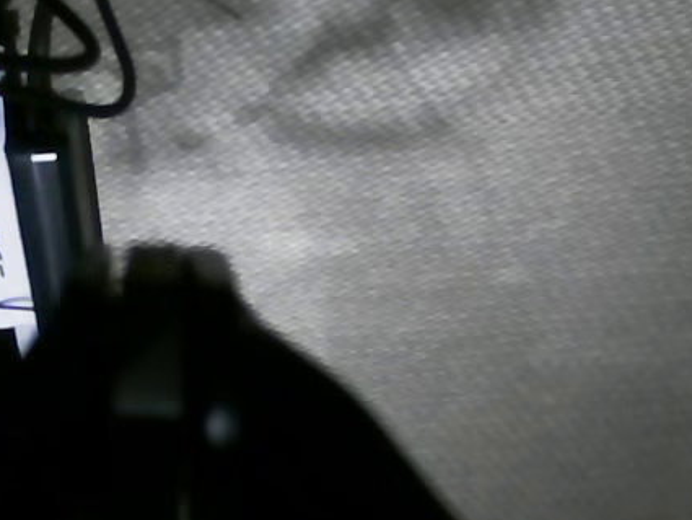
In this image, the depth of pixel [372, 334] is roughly 79 centimetres.
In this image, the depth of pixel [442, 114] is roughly 72 centimetres.
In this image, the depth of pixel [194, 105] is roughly 68 centimetres.
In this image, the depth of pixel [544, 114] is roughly 73 centimetres.
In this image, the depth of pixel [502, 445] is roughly 87 centimetres.
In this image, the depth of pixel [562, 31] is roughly 70 centimetres.
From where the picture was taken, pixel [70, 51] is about 64 centimetres away.
